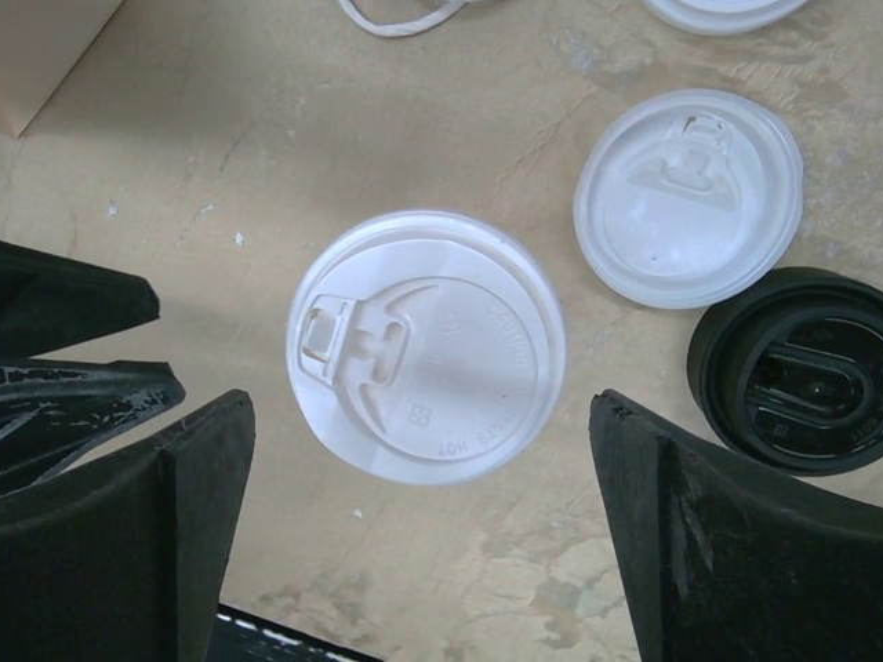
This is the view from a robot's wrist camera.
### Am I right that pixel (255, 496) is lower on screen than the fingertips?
yes

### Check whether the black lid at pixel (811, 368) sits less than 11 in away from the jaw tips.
yes

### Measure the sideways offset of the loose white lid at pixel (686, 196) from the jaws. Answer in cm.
11.6 cm to the right

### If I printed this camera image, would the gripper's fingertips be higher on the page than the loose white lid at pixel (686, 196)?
no

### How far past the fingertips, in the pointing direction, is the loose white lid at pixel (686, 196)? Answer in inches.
about 5.2 in

